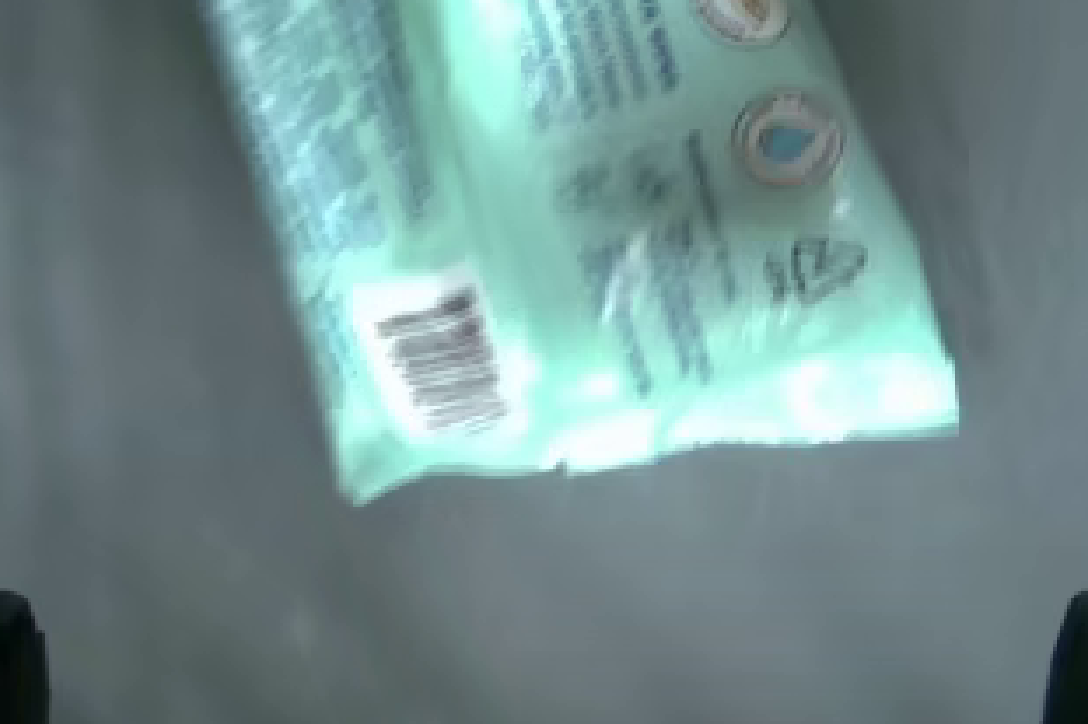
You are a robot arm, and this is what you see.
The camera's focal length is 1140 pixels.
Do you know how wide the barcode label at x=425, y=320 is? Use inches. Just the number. 0.6
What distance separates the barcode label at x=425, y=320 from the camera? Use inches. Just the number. 5.7
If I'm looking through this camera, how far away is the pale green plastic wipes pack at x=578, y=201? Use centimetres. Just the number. 13.7
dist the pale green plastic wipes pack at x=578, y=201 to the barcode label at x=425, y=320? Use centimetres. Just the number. 2.5
